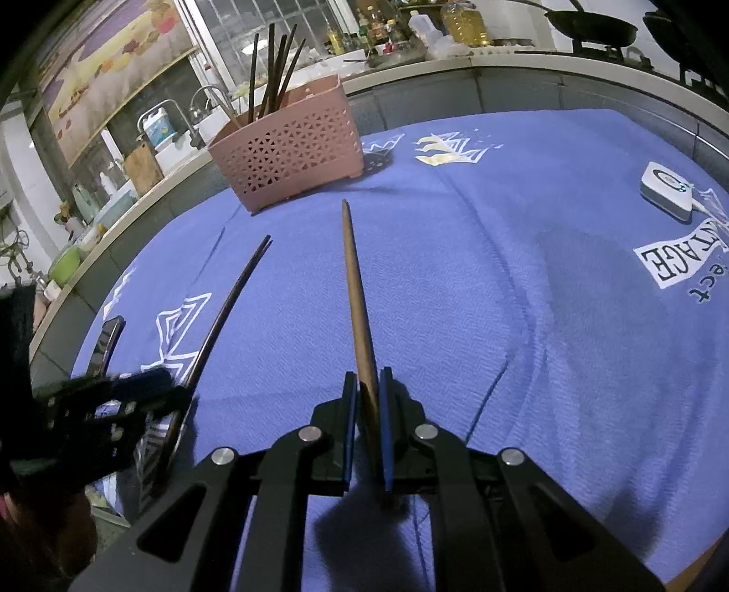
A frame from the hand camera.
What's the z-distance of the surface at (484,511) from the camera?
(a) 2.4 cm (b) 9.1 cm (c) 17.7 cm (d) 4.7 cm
(d)
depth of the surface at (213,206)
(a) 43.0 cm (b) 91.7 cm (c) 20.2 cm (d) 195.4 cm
(a)
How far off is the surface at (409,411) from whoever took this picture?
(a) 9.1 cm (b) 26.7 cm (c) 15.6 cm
(a)
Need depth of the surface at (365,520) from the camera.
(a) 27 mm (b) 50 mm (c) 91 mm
(c)
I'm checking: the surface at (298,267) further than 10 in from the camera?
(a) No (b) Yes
(a)
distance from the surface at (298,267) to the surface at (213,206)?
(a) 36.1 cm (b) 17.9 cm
(a)
